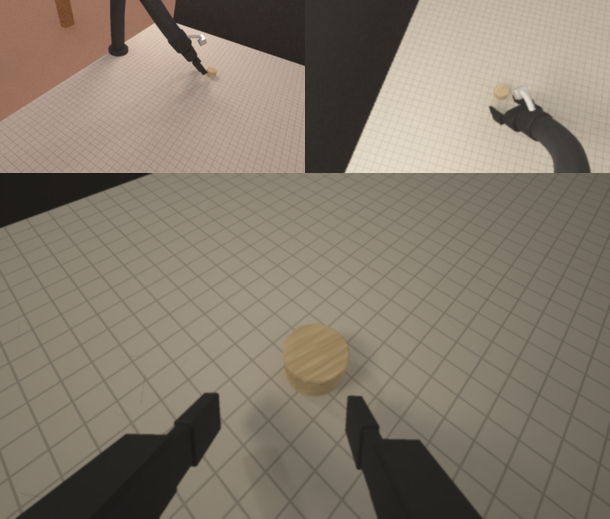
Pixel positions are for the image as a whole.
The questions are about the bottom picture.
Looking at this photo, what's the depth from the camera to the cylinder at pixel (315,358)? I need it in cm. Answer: 13.4 cm.
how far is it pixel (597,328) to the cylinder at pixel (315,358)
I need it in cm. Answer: 23.6 cm.
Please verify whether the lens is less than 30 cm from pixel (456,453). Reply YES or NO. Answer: YES.
